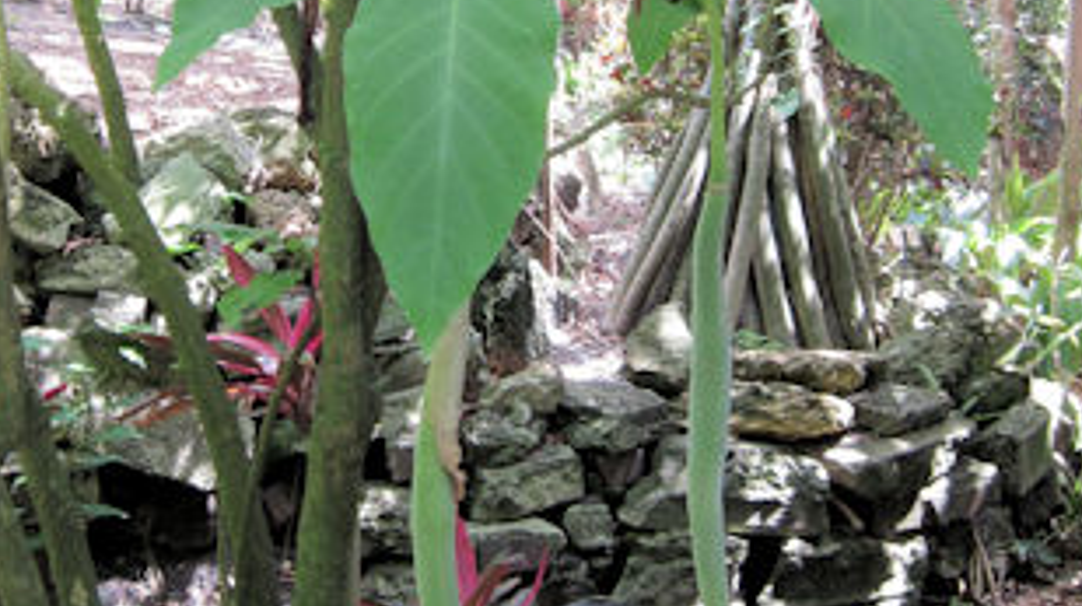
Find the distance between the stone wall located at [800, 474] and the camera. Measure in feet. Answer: ~14.0 ft
